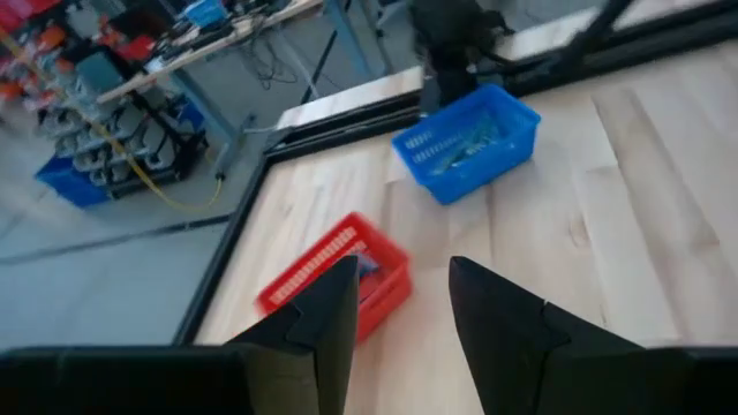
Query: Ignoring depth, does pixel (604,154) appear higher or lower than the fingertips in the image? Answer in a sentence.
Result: Pixel (604,154) is higher in the image.
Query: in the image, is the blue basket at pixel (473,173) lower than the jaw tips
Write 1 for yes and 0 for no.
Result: 0.
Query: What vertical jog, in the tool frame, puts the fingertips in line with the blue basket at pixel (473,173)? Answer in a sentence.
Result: For the arm to point straight at the blue basket at pixel (473,173), its up/down shift in the tool frame is 49 mm down.
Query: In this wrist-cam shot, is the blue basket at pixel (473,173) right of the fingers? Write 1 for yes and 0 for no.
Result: 1
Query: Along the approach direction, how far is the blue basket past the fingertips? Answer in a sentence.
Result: The axial distance from the jaws to the blue basket is 317 mm.
